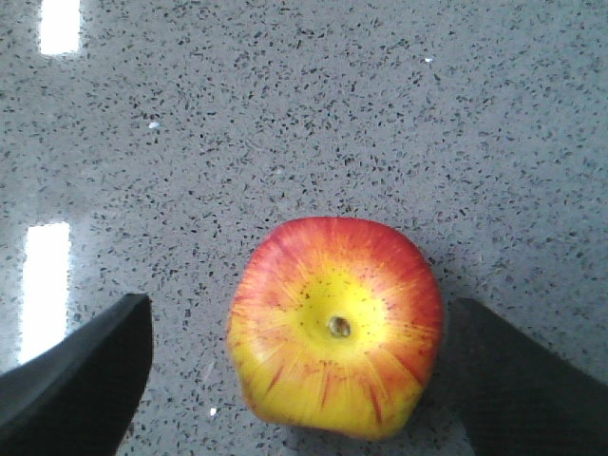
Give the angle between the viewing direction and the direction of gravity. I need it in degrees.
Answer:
16
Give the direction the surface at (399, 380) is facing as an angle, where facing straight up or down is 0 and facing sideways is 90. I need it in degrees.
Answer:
19
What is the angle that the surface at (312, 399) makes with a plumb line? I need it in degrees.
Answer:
68
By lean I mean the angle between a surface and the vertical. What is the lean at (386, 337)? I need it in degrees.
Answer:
87
